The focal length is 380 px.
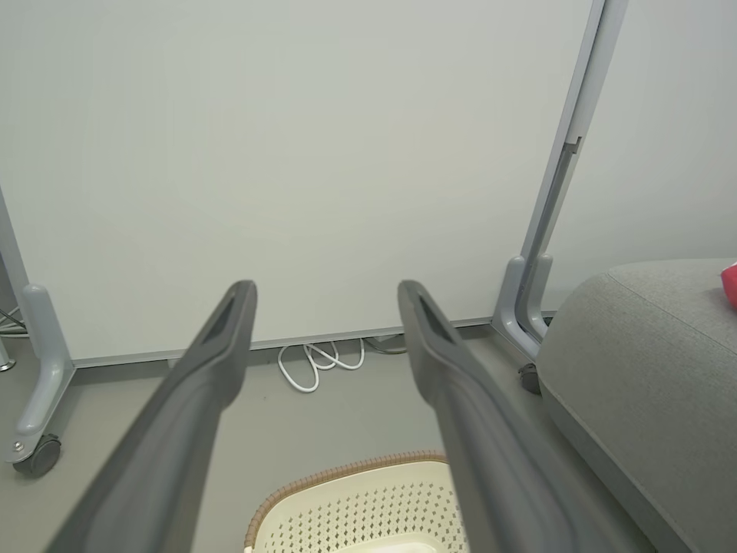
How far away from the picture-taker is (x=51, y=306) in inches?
23.67

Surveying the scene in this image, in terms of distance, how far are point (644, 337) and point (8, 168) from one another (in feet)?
3.043

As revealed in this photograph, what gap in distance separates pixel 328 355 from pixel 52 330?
530mm

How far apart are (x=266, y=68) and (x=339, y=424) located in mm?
620

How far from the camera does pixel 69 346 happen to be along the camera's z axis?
0.647 m

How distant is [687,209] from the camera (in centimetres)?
97.0

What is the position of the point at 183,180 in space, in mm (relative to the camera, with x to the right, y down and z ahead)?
(-299, -155, 577)

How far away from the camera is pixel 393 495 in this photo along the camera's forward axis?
1.634ft

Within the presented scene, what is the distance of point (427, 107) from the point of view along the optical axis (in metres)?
0.645

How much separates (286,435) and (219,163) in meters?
0.485

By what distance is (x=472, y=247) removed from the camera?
0.821 meters

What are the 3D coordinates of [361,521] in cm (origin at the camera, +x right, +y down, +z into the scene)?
(-0.9, 32.3, 50.2)

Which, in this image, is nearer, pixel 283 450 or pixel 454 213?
pixel 283 450

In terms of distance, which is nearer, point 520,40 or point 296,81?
point 296,81

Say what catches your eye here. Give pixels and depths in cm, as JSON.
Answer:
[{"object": "seat", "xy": [677, 385], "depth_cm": 47.6}]

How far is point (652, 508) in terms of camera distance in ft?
1.660

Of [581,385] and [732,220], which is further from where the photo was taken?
[732,220]

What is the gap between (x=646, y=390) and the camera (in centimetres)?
51.1
